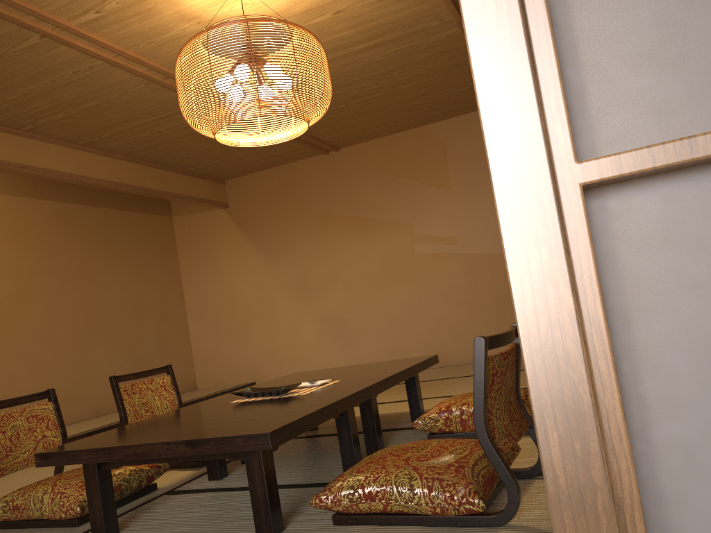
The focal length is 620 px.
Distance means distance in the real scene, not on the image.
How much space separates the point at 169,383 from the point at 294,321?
3117 millimetres

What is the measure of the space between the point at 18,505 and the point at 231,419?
1082 millimetres

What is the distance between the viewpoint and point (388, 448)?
230cm

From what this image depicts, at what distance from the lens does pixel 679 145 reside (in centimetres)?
24

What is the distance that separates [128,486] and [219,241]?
4.89 meters

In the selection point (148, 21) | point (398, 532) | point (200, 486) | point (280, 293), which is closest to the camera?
point (398, 532)

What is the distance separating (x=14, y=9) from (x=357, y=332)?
4.42 meters

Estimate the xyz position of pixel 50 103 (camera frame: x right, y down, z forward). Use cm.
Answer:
(-217, -125, 437)

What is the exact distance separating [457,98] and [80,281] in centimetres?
408

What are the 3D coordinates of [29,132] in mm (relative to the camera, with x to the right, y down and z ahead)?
(-2567, -1155, 4847)

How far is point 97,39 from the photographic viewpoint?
356 cm

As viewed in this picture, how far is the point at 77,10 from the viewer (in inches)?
129

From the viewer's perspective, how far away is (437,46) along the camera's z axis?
447 cm

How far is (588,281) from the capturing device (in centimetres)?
25

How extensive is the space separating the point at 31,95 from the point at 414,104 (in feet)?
10.3

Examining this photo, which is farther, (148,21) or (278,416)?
(148,21)

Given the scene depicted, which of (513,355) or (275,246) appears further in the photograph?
(275,246)

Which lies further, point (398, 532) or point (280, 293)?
point (280, 293)

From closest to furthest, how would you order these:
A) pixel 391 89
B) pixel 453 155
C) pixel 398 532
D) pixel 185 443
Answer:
pixel 398 532 < pixel 185 443 < pixel 391 89 < pixel 453 155

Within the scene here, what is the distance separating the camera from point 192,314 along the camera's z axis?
7.53 meters

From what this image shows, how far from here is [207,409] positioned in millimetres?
2760

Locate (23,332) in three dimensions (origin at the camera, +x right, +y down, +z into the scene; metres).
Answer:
(-2.94, 0.47, 5.45)

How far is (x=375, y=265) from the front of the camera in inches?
260
